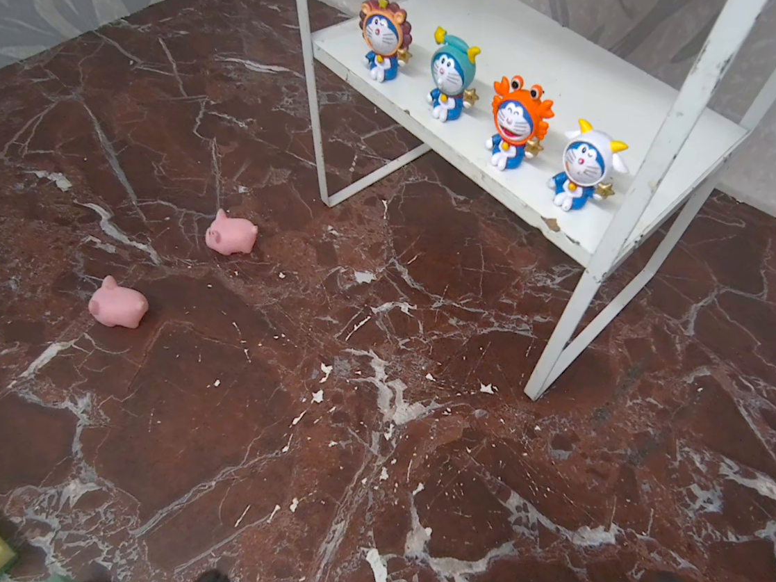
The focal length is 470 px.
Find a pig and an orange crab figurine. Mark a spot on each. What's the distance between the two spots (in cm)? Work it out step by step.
Pig: pixel (119, 305), depth ≈ 39.2 cm
Orange crab figurine: pixel (522, 114), depth ≈ 27.8 cm
Gap across the image ≈ 33.0 cm
Depth gap = 39.2 - 27.8 = 11.4 cm
Straight-line distance = √(gap across the image² + depth gap²) = √(33.0² + 11.4²) = 34.9 cm
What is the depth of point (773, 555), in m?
0.354
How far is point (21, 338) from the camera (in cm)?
39.4
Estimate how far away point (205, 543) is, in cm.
32.5
